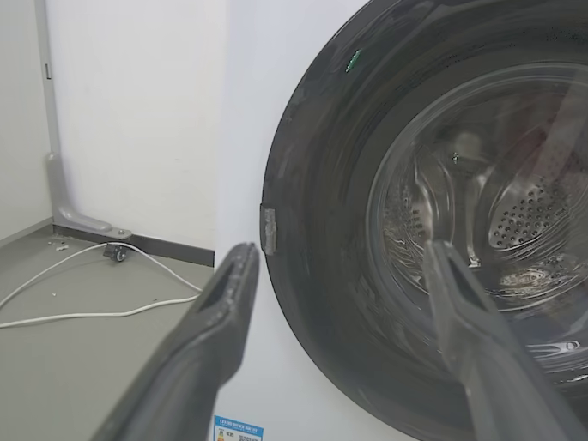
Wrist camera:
Note to self: check how much farther the surface at 62,358 is from the camera than the surface at 358,360.
around 45.3 centimetres
closer one? the surface at 357,13 / the surface at 310,202
the surface at 357,13
Judging by depth only, is the surface at 1,16 nearer to the viewer than the surface at 542,208? Reply YES or NO.
NO
210 centimetres — is the surface at 39,92 closer than that to the camera? Reply YES or NO.
YES
What is the direct line distance between the surface at 310,202 and the surface at 358,360?
around 18.5 centimetres
